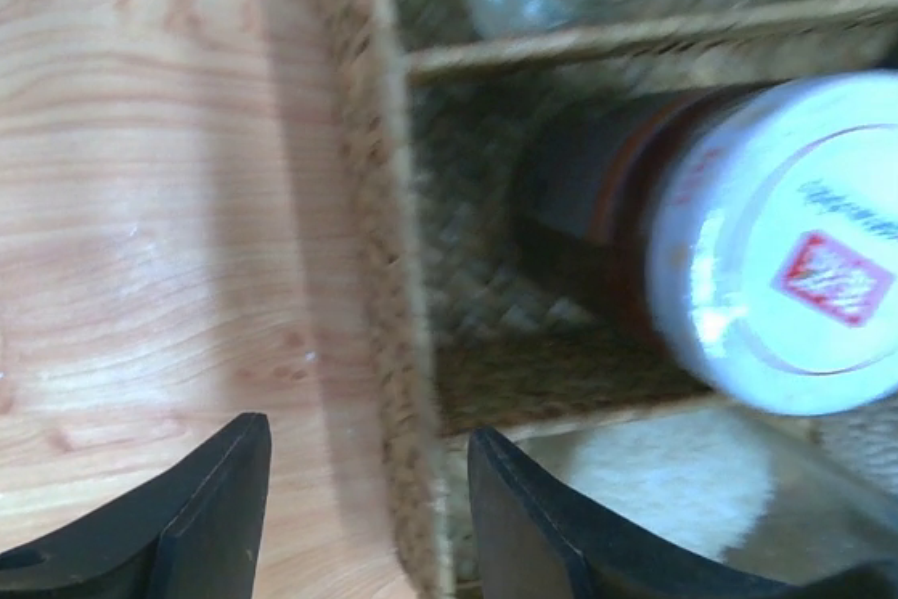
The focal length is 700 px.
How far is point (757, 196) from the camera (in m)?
0.12
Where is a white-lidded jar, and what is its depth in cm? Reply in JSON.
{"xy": [765, 220], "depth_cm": 11.6}
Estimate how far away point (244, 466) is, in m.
0.12
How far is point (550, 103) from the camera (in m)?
0.20
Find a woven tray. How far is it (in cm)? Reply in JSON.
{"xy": [495, 357], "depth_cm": 21.1}
